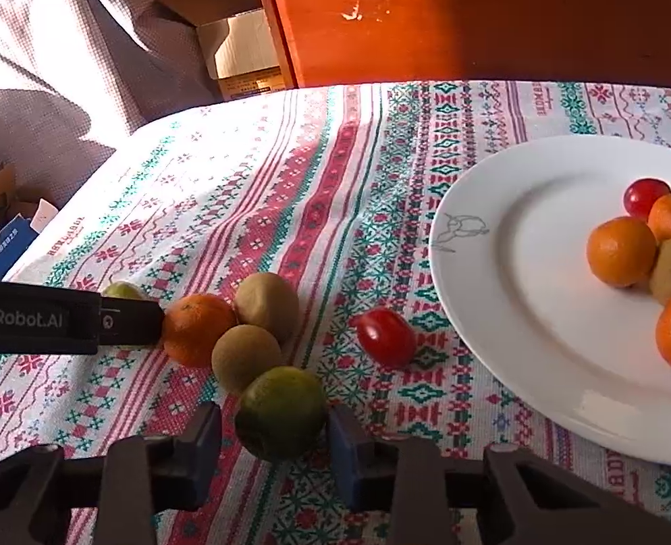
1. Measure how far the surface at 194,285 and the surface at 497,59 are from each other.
approx 10.8 inches
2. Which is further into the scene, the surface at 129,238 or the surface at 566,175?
The more distant is the surface at 129,238.
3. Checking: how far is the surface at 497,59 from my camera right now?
Roughly 13.5 inches.
